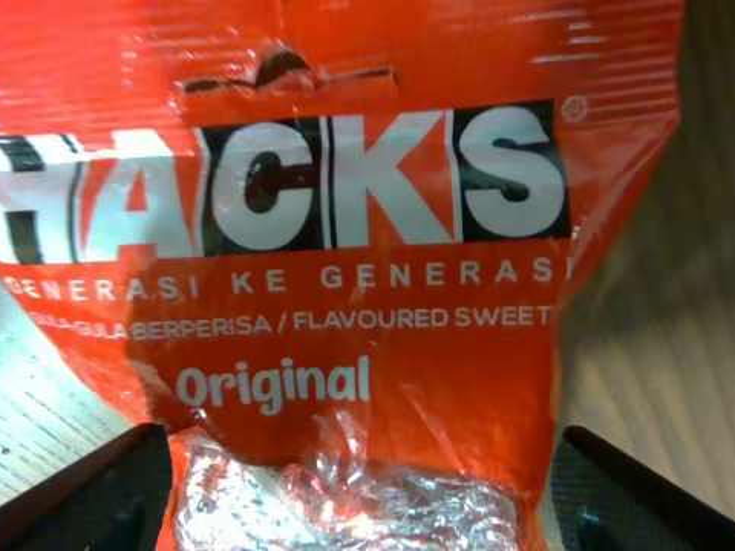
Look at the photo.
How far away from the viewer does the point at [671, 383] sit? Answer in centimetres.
About 11.9 cm
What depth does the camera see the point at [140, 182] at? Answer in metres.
About 0.070 m
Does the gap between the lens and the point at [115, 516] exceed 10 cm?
No
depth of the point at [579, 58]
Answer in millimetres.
About 67 mm
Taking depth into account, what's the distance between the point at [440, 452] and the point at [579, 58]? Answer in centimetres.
About 6.2 cm
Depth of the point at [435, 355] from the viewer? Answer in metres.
About 0.076 m
